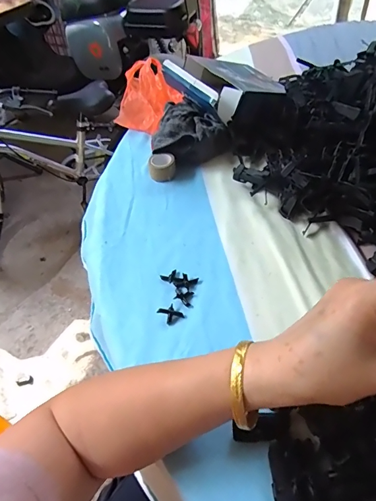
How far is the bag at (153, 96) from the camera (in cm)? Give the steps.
Edges: (162, 67), (114, 121)
True size ≈ 12.2 cm
Size in pixels = √((162 − 114)² + (121 − 67)²) = 72 px
Focal length ≈ 390 px
Distance from the camera = focal length × true size / size in pixels = 390 × 12.2 / 72 = 66.1 cm
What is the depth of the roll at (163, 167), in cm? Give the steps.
Edges: (162, 153), (162, 182)
True size ≈ 4.1 cm
Size in pixels = 182 − 153 = 29 px
Distance from the camera = focal length × true size / size in pixels = 390 × 4.1 / 29 = 55.1 cm
